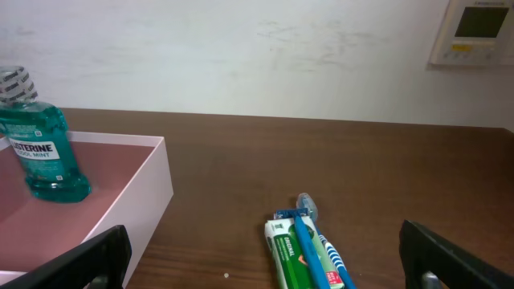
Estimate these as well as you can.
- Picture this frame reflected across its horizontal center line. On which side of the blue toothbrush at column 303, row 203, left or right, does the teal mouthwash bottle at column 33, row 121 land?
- left
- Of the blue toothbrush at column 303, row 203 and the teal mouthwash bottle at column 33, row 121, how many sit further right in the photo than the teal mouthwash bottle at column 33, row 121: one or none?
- one
